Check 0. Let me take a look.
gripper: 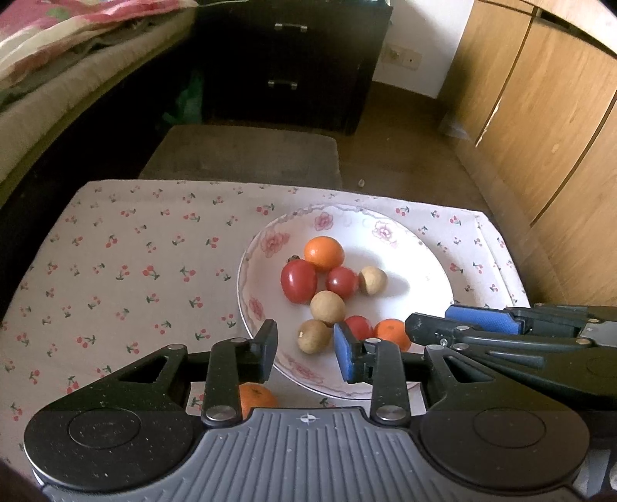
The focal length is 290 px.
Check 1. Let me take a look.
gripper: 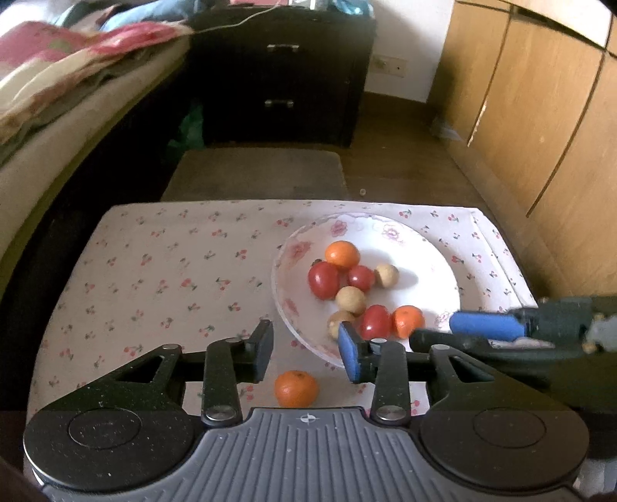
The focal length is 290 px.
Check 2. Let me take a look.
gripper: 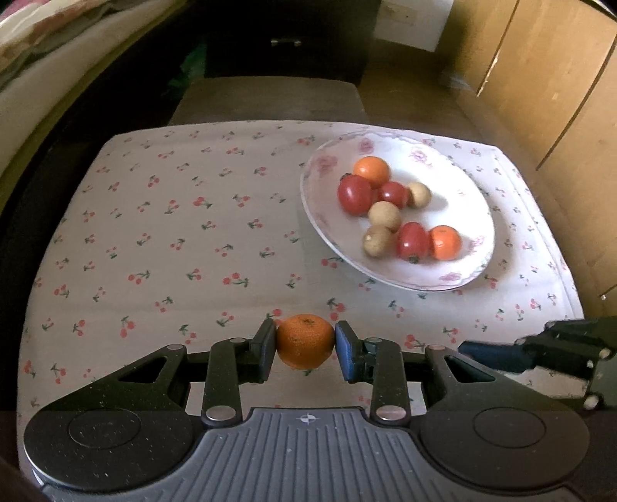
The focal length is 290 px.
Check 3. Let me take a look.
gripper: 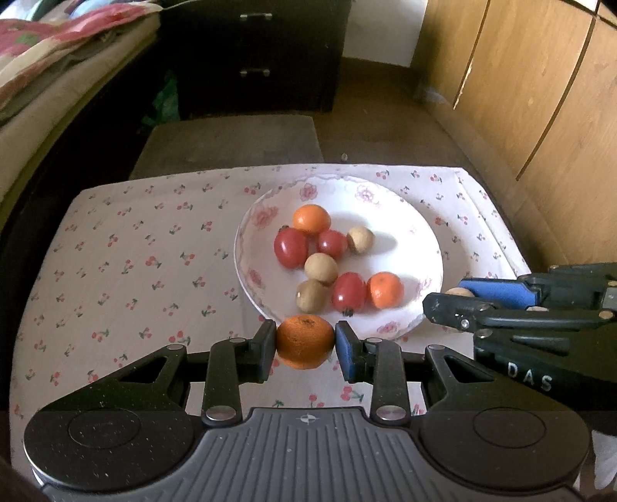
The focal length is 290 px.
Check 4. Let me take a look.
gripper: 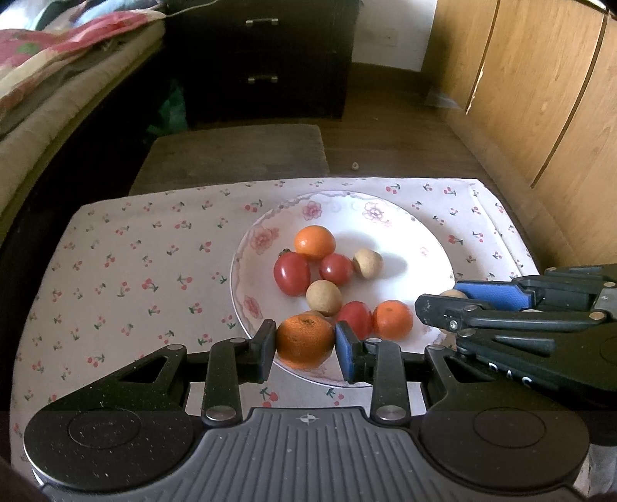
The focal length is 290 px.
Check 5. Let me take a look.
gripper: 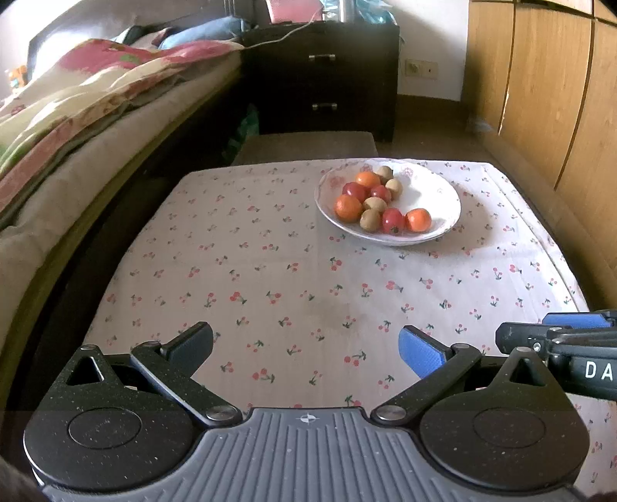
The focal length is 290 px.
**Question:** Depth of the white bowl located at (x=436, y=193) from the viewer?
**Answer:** 14.4 inches.

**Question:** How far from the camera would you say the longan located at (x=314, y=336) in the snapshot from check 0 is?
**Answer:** 8.1 inches.

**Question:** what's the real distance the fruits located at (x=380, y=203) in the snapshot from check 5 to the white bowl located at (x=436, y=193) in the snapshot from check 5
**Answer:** 3.8 inches.

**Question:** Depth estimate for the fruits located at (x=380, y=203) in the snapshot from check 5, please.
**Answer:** 13.4 inches.

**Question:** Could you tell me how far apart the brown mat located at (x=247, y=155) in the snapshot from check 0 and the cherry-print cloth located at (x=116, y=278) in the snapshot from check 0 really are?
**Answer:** 9.7 inches.

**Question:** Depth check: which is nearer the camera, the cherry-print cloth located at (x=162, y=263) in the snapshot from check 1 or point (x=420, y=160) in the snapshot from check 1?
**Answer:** The cherry-print cloth located at (x=162, y=263) in the snapshot from check 1.

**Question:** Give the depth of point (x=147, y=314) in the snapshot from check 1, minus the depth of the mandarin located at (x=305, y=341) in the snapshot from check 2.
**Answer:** 4.4 inches.

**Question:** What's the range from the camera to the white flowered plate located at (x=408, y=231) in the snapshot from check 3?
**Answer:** 11.1 inches.

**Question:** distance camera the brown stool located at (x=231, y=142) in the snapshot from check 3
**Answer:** 15.5 inches.

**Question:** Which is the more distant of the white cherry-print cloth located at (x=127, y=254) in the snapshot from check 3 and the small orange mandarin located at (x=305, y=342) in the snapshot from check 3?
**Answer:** The white cherry-print cloth.

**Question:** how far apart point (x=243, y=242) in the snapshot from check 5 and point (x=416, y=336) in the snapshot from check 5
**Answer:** 10.7 inches.

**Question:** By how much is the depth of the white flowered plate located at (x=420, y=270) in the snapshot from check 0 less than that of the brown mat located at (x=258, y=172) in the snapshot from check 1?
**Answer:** 6.8 inches.

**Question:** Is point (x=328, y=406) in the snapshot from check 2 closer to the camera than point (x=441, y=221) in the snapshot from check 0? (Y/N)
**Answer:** Y.

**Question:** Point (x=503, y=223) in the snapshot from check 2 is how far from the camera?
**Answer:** 11.3 inches.

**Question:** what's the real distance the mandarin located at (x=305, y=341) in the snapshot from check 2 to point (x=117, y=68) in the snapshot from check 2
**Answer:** 19.4 inches.

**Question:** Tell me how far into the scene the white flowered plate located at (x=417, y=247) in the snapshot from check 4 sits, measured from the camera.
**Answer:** 10.2 inches.

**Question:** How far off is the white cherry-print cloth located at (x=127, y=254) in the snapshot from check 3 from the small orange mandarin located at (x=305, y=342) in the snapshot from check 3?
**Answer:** 9.0 inches.

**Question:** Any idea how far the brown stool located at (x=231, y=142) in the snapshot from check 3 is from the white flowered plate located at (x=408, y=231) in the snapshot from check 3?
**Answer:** 11.2 inches.

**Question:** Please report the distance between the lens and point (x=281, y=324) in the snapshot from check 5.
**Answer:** 10.6 inches.

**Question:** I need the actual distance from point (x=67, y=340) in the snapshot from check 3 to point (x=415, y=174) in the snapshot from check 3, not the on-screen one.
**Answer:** 17.7 inches.

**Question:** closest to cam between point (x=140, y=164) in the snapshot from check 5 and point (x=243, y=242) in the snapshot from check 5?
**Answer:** Point (x=243, y=242) in the snapshot from check 5.

